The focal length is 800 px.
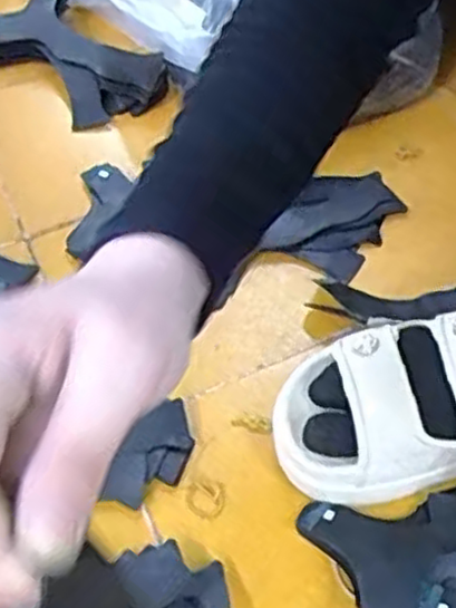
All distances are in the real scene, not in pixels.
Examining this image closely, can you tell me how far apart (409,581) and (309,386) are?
133 millimetres

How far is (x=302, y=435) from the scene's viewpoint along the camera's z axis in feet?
1.629

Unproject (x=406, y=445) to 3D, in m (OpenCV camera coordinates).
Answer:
(0.108, 0.085, 0.475)

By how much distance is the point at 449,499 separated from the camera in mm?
505

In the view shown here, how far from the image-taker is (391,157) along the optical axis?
697 mm

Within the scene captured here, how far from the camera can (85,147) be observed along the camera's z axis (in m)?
0.724

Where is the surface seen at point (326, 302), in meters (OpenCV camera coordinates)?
(0.076, -0.001, 0.606)

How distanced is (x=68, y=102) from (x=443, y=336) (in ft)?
1.449

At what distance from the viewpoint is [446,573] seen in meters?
0.474

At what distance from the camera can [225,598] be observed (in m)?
0.469

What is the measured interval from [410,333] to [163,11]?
1.320 feet

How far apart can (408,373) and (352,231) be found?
0.594 ft

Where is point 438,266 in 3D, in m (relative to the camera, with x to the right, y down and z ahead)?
(0.169, -0.031, 0.625)

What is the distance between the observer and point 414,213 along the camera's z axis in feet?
2.142

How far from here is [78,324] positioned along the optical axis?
0.724 ft

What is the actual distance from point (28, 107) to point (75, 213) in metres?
0.134

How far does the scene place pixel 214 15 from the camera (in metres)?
0.703
